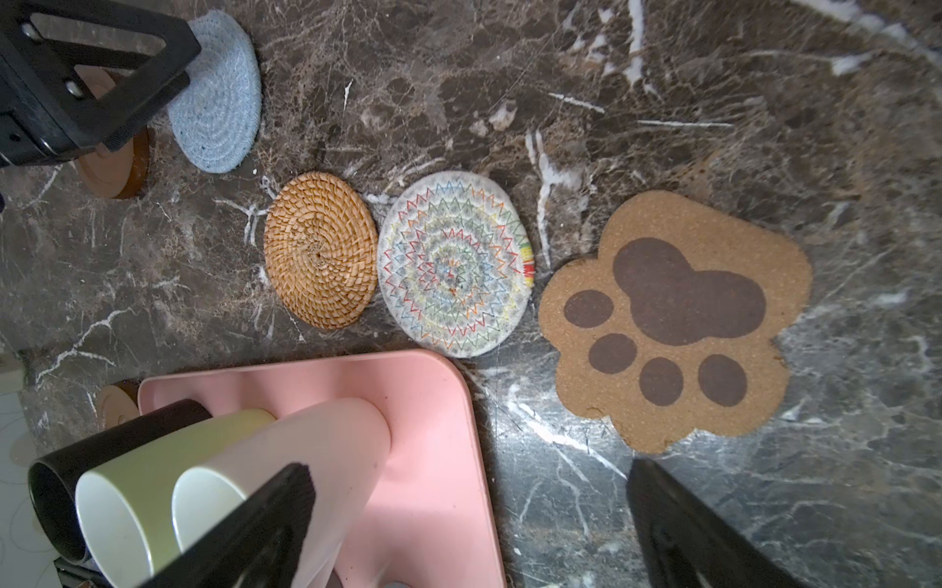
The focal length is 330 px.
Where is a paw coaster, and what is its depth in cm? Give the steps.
Location: (662, 319)
Edges: (625, 440), (716, 211)
Apparent size = sqrt((716 - 625)^2 + (440 - 211)^2) = 246 px
Physical size: about 11.9 cm
Distance = focal length * physical size / apparent size = 330 * 11.9 / 246 = 16.0 cm
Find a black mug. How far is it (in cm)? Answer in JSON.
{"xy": [106, 442], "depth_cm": 26.6}
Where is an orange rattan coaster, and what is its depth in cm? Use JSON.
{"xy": [319, 225], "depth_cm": 23.8}
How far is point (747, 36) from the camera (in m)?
0.14
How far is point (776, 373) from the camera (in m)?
0.15
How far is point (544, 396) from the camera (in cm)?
20.3
